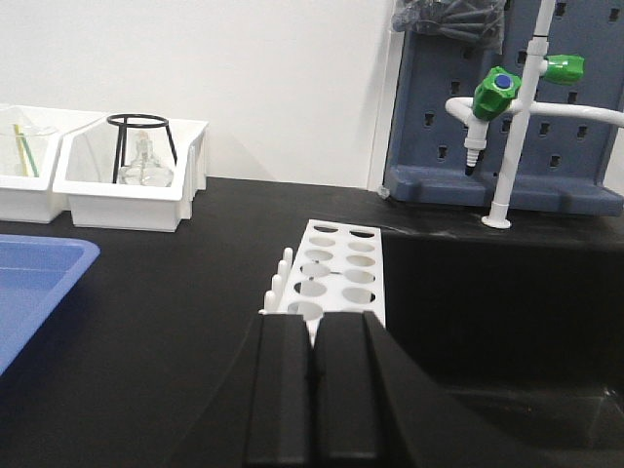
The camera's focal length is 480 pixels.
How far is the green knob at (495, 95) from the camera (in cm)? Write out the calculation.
Real size ≈ 3.8 cm
Edges: (480, 84), (508, 105)
Size in the image = √((508 − 480)² + (105 − 84)²) = 35 px
Distance = focal length × real size ÷ size in the image = 480 × 3.8 ÷ 35 = 52.1 cm
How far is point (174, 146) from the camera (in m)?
0.70
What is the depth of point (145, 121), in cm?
73.3
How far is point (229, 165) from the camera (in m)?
0.89
